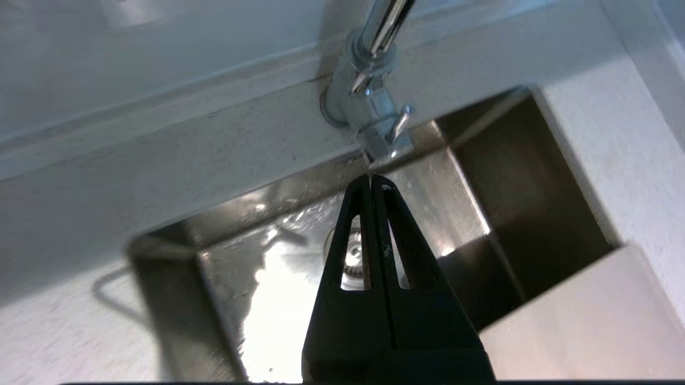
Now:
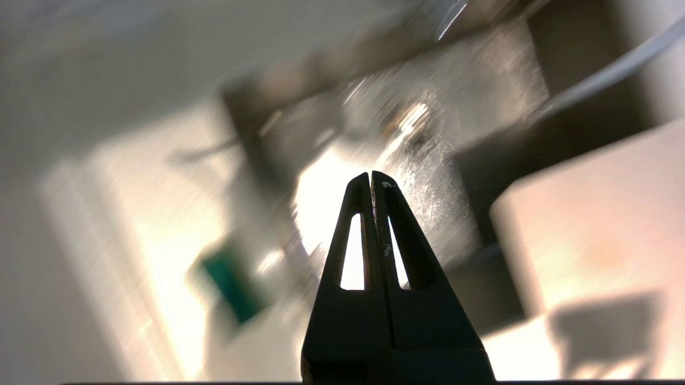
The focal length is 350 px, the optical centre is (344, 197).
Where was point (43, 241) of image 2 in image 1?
out of view
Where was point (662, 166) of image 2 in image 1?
[609, 292]
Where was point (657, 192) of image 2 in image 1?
[611, 321]
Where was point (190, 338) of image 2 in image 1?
out of view
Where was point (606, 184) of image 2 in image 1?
[564, 318]
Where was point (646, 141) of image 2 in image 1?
[589, 269]
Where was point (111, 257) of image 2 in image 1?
out of view
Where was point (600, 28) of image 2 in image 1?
[523, 162]
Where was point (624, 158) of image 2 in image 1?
[574, 287]
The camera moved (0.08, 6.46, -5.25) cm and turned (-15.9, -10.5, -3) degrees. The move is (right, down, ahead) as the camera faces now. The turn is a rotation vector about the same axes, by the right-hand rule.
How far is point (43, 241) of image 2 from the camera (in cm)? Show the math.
In image 1: out of view, so can't triangulate
Depth: about 36.0 cm
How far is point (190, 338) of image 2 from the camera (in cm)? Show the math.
In image 1: out of view, so can't triangulate
Depth: about 42.0 cm
